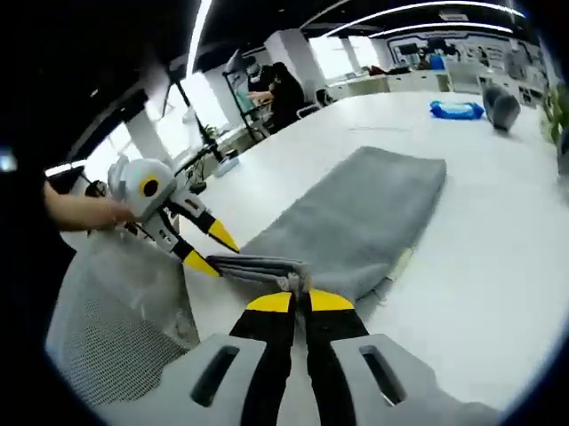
Prompt: Calculate the distance from point <404, 138> to the towel @ <356, 213>.
Response: 26.6 centimetres

Prompt: In this image, which is closer: point <276, 83> or the towel @ <356, 213>?
Response: The towel @ <356, 213>

Prompt: From where this photo was taken, how far away is point <391, 288>?
Response: 14.2 centimetres

Prompt: Estimate the distance between the camera and point <404, 138>.
Response: 34.9 centimetres

Prompt: In terms of distance from the camera, does point <196, 88> exceed point <348, 54>?
Response: No

